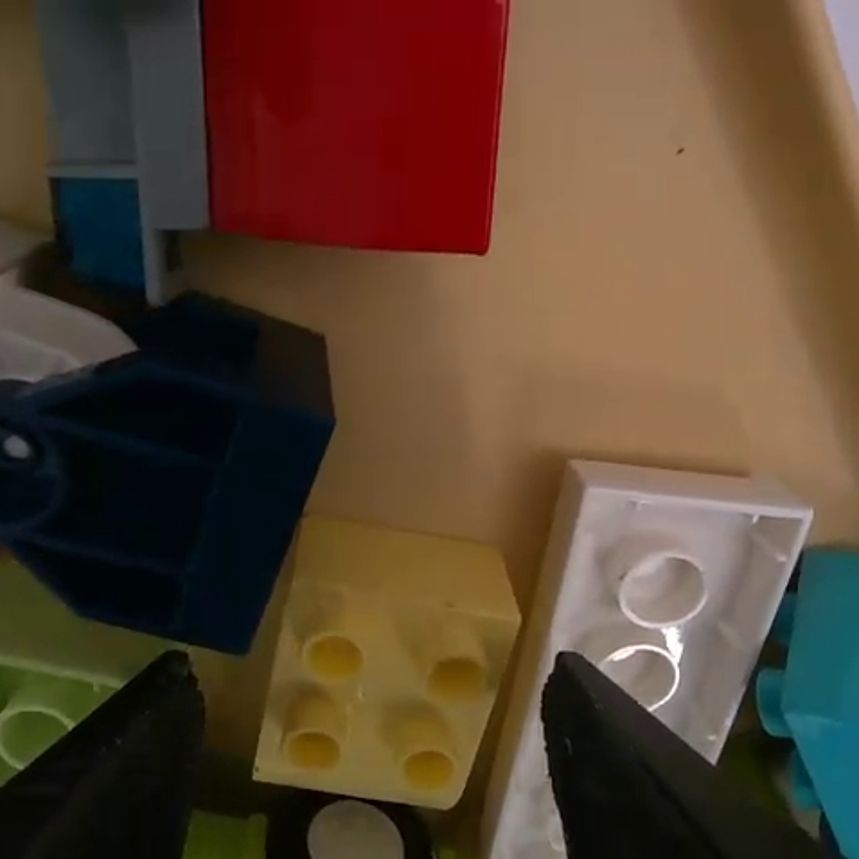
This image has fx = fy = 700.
(1) Starting from the current fingertip position, how should the arm move in the gripper frame to reach the pale yellow block (centimetres)? Reply in plain English.
Solution: The pale yellow block is 0.4 cm to the right, 0.8 cm up and 0.5 cm forward.
(2) Measure the gap from the fingertips to the black wheel @ (317, 827). Answer in centimetres. Reply in plain English.
Solution: Something like 4.1 cm.
